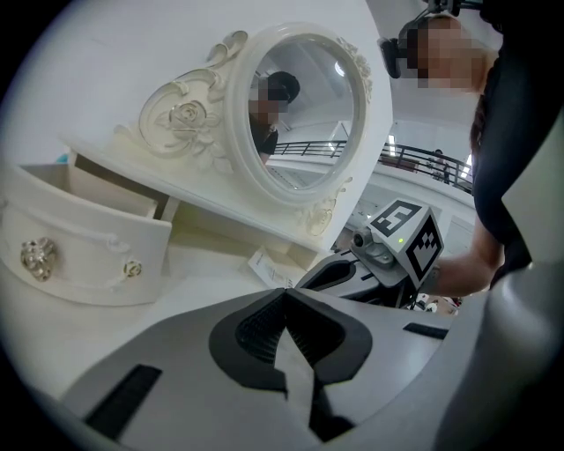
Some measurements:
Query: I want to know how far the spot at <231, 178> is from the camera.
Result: 273mm.
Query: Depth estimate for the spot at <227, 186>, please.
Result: 276mm.
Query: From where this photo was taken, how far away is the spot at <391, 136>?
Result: 2638mm.
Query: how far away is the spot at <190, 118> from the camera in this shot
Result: 163mm.
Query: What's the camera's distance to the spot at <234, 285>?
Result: 177mm.
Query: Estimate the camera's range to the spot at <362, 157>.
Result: 543mm.
